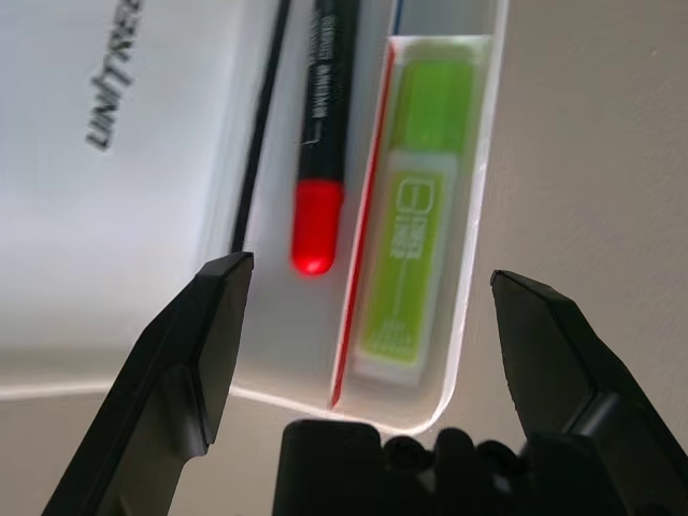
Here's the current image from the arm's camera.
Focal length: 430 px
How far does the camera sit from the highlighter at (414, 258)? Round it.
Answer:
14cm.
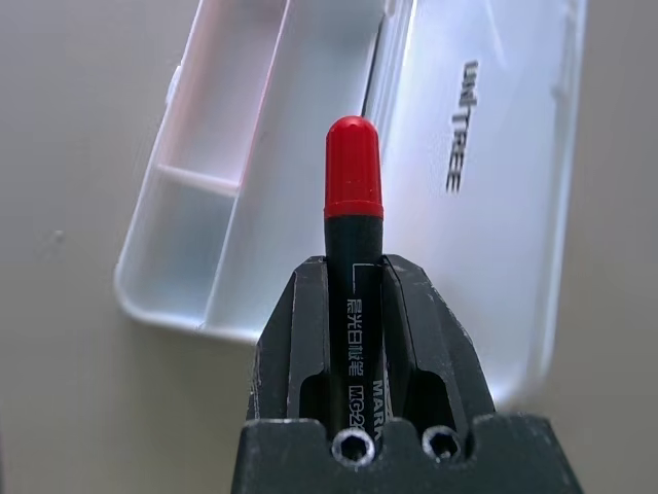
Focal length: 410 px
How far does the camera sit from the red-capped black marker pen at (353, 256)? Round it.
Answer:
11cm.
